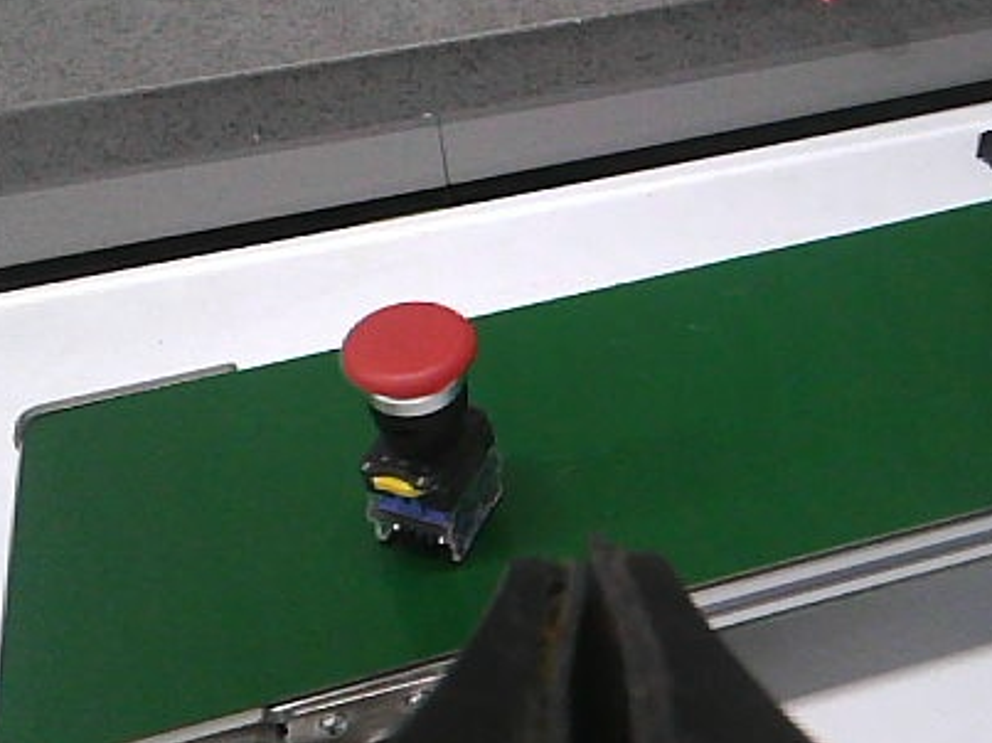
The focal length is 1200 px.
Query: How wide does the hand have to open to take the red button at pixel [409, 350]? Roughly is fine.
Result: Close to 4 centimeters.
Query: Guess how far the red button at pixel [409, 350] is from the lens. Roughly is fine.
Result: Maybe 32 centimeters.
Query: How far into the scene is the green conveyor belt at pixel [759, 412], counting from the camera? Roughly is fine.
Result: The depth is 41 centimeters.
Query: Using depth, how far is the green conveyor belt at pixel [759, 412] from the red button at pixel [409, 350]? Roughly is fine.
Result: Approximately 14 centimeters.
